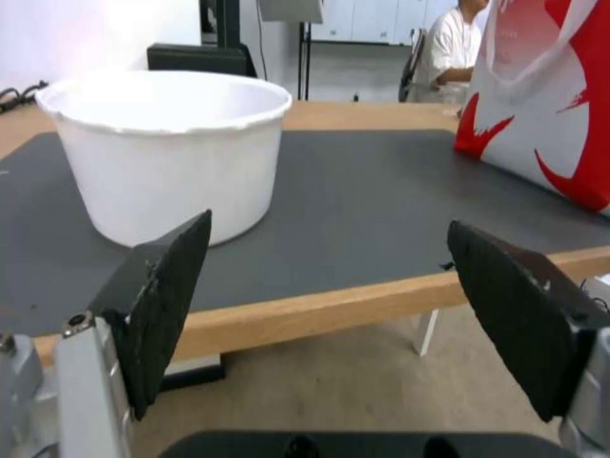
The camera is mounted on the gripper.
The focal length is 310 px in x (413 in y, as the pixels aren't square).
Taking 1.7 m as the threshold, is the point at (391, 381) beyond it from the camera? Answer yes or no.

No

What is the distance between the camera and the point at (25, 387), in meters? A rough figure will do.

0.07 m

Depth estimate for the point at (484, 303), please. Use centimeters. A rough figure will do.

10 cm

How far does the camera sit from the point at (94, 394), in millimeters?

63 mm

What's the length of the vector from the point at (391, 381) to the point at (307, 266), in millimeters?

1029 mm

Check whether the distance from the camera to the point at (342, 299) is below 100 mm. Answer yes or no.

No

